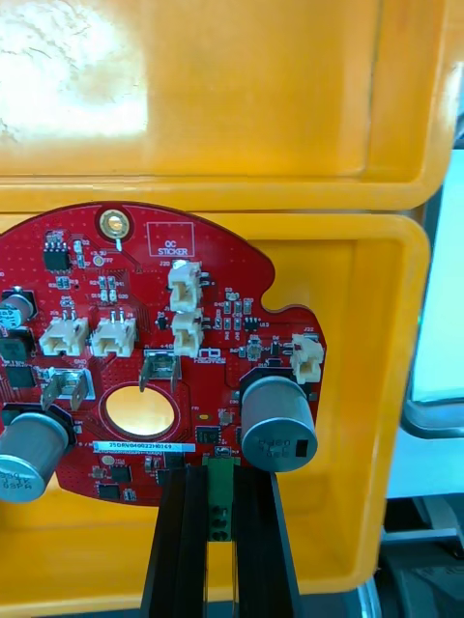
At what distance from the camera does pixel <415, 381> appear?
A: 33 centimetres
B: 61 centimetres
A: 33 centimetres
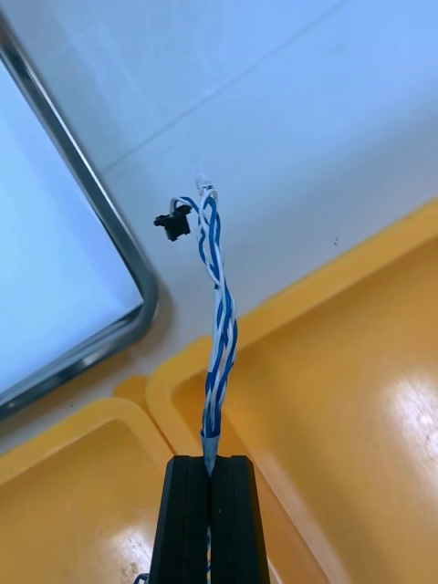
At what distance from the camera does pixel <162, 172> appear?
A: 17 centimetres
B: 27 centimetres
C: 7 centimetres
D: 11 centimetres
B: 27 centimetres
